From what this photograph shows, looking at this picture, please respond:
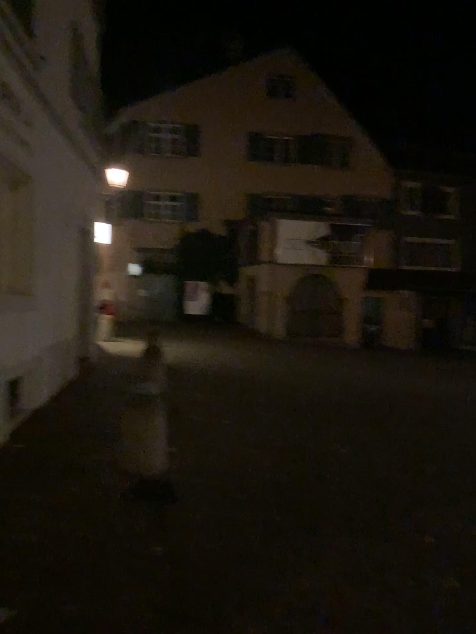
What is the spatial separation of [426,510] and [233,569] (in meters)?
1.83

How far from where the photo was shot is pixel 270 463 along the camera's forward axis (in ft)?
15.6

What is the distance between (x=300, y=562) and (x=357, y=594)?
1.29ft

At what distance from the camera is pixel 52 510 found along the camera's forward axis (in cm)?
351

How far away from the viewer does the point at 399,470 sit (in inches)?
190

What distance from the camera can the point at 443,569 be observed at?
3.21 meters

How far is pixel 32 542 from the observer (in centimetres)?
307

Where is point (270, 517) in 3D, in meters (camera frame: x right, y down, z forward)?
(0.23, 1.46, 3.70)

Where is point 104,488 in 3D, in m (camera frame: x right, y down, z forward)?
(-0.99, 1.33, 3.94)

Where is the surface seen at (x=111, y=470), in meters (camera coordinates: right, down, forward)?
(-1.02, 1.31, 4.30)

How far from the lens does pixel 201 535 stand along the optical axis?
3.35 metres

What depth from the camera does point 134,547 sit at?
10.2ft

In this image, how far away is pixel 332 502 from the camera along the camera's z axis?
13.3 feet

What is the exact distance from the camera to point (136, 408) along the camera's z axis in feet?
14.4
